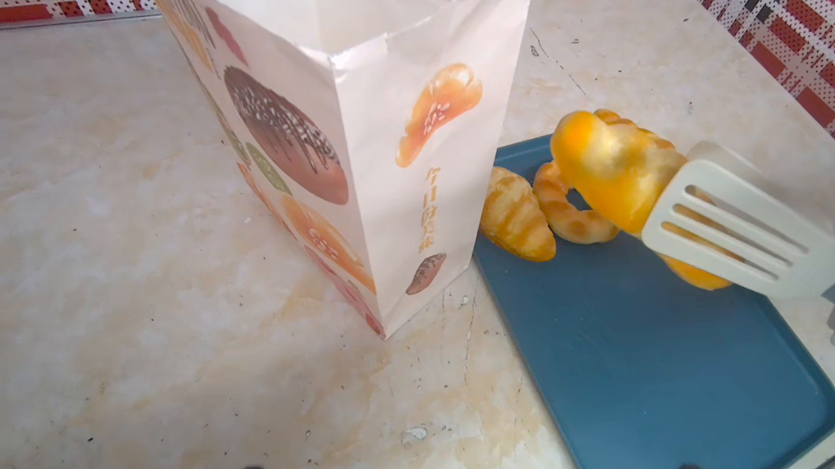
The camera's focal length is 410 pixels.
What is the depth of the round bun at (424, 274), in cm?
34.9
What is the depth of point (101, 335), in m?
0.33
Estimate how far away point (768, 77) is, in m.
0.65
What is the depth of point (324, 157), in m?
0.18
